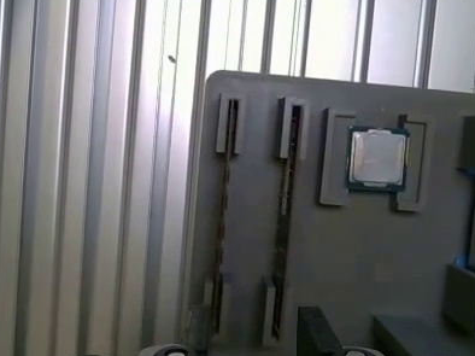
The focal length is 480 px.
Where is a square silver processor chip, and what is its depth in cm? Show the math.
Position in the image: (379, 149)
Opposite edges: (375, 190), (379, 129)
Span in pixels = √((379 − 375)² + (190 − 129)²) = 61 px
Real span ≈ 3.6 cm
Depth = focal length × real span / span in pixels = 480 × 3.6 / 61 = 28.3 cm
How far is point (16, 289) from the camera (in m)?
0.296
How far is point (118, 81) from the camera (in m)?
0.292
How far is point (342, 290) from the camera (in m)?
0.298
